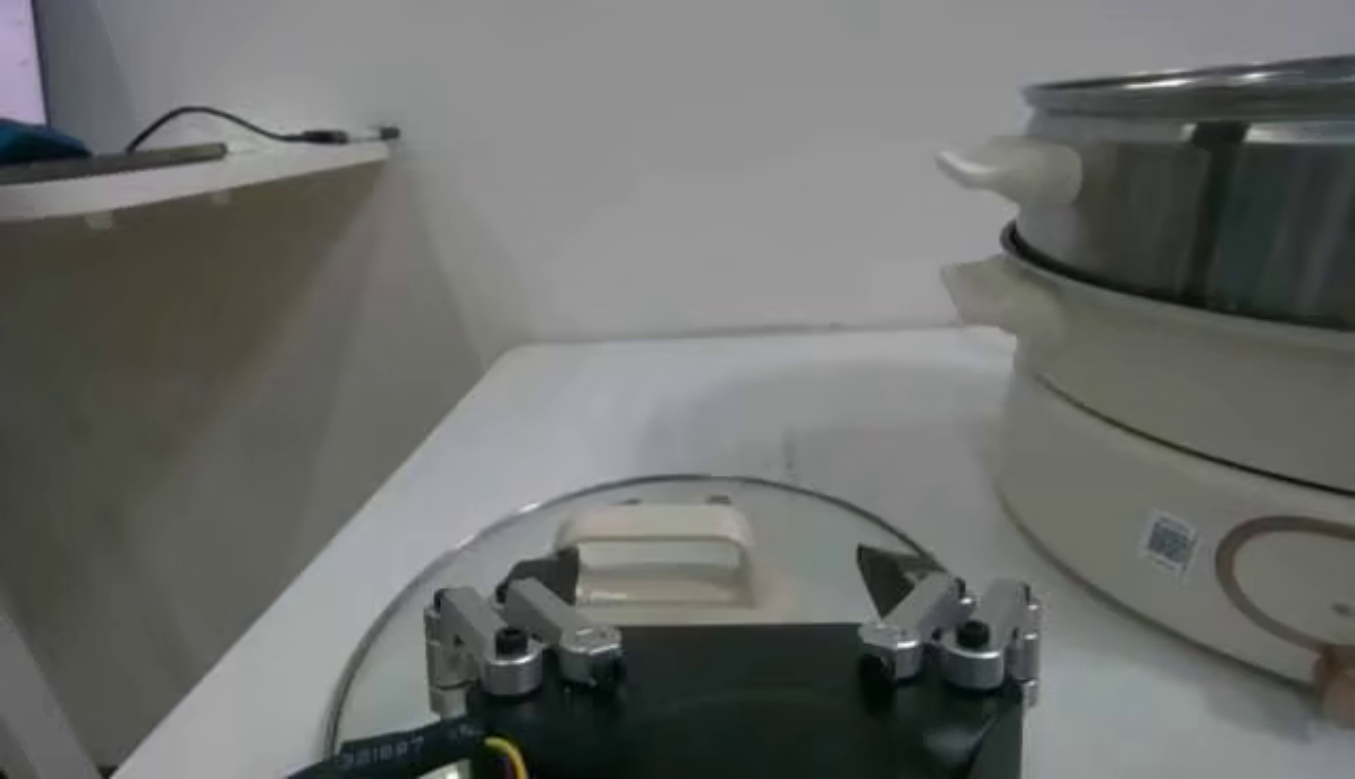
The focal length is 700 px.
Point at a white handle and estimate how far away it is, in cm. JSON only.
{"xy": [1027, 168], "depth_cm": 29.0}
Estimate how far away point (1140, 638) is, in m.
0.303
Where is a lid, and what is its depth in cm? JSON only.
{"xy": [1296, 87], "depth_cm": 20.4}
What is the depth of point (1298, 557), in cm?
24.7
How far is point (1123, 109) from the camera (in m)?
0.253
